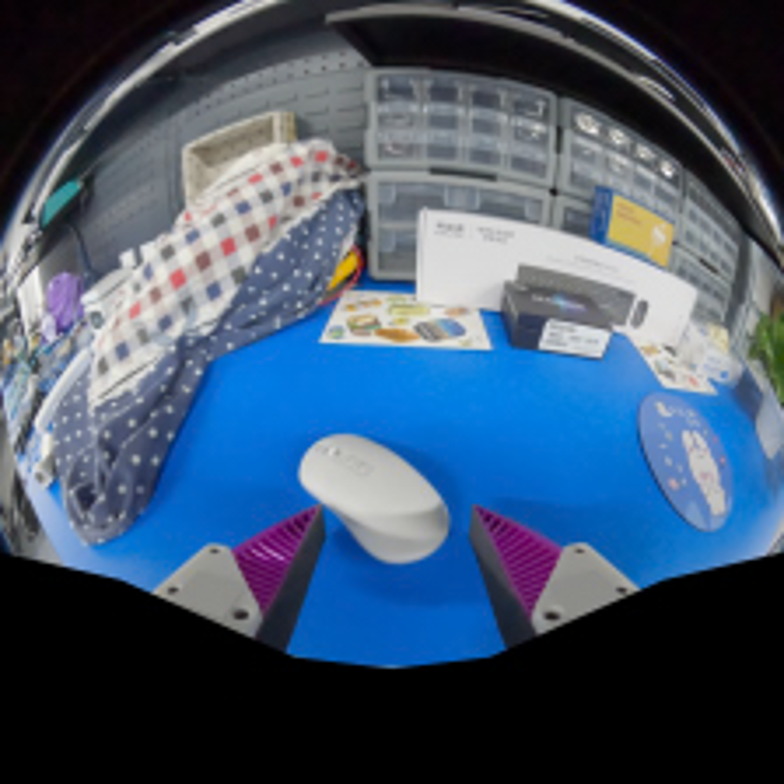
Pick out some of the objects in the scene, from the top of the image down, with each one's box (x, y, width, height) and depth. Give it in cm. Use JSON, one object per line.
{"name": "checkered cloth", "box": [91, 140, 269, 266], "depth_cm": 27.5}
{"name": "clear plastic drawer cabinet", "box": [368, 172, 185, 108], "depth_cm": 39.3}
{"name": "white cardboard box", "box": [416, 210, 280, 136], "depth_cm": 38.3}
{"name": "small black box", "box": [500, 284, 112, 73], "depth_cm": 32.8}
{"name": "sticker sheet", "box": [322, 290, 168, 60], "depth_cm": 41.1}
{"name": "white handheld device", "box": [298, 434, 150, 130], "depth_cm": 18.5}

